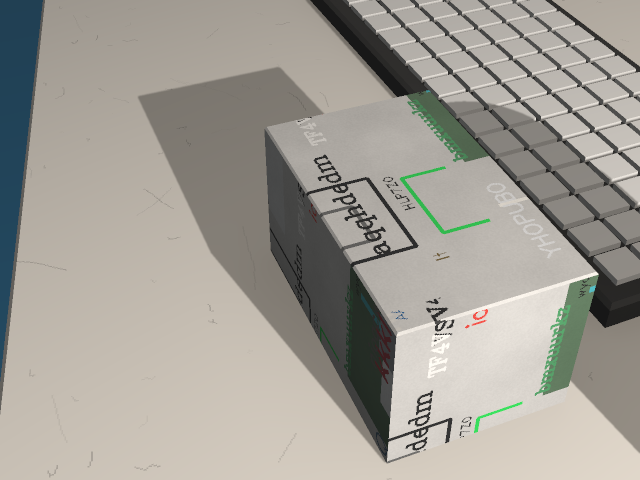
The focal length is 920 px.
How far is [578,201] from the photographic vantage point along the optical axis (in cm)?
41.1

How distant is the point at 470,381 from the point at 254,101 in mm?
246

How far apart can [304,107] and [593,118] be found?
0.152 m

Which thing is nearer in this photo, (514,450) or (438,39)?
(514,450)

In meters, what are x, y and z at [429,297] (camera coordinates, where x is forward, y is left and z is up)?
(0.294, -0.035, -0.018)

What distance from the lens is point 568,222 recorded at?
400 mm

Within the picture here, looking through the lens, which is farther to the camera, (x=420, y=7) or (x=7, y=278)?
(x=7, y=278)

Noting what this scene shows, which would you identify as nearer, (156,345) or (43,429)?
(43,429)

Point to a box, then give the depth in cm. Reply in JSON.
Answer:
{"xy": [423, 271], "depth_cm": 30.3}

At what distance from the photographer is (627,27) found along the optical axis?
568mm

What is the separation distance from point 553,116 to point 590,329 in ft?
0.443

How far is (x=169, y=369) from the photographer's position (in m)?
0.360

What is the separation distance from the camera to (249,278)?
399 mm

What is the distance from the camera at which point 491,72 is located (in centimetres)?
49.7

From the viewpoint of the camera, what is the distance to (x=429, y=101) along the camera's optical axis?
0.381 metres

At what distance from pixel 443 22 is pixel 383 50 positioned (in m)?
0.046

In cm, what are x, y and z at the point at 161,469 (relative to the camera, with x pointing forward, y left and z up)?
(32.5, 5.6, -8.2)

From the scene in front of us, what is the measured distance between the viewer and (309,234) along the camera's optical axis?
345 millimetres
